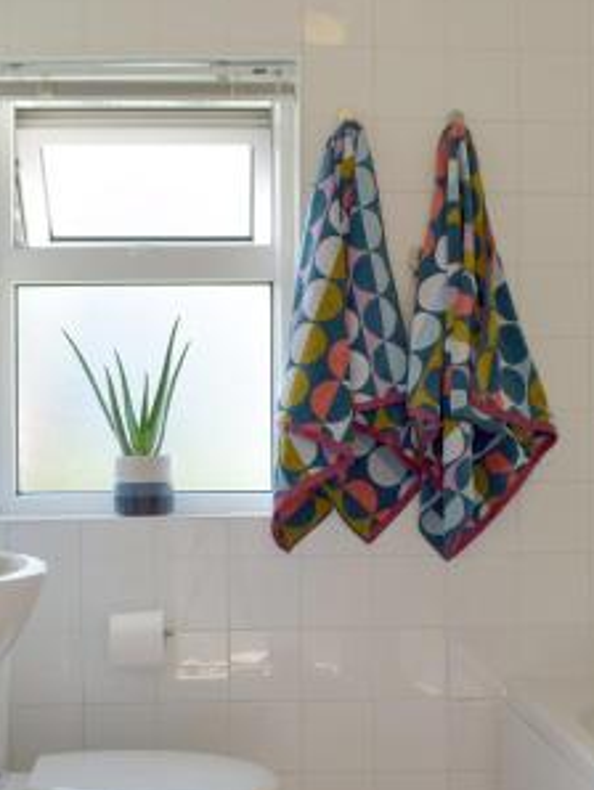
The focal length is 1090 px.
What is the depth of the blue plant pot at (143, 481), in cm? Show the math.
Opposite edges: (143, 455), (143, 516)
Physical size ~ 13.5 cm
Size in the image = 516 - 455 = 61 px
Depth = focal length * physical size / size in the image = 1090 * 13.5 / 61 = 241.2 cm
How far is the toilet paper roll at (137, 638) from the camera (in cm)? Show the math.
Opposite edges: (108, 638), (166, 638)
Physical size ~ 12.1 cm
Size in the image = 166 - 108 = 58 px
Depth = focal length * physical size / size in the image = 1090 * 12.1 / 58 = 227.4 cm
